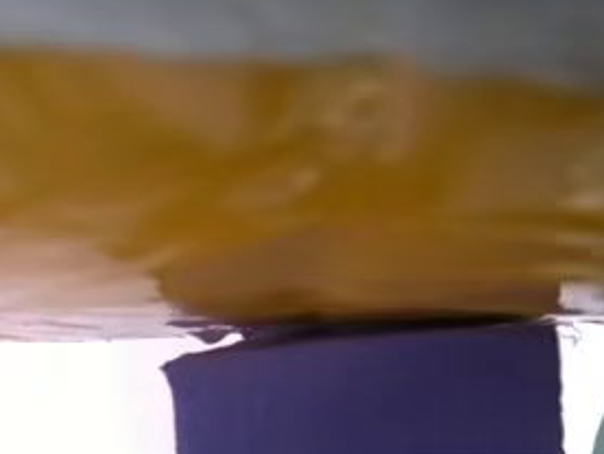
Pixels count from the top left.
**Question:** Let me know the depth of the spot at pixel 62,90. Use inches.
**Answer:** 1.7 in.

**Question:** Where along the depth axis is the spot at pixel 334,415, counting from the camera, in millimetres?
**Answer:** 59 mm.

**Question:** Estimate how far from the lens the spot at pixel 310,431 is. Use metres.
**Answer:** 0.059 m.

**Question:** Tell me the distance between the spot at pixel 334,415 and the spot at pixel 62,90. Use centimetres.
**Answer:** 2.9 cm.

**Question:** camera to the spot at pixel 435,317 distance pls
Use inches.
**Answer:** 2.5 in.

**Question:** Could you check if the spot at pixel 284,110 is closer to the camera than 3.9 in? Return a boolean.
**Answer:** True

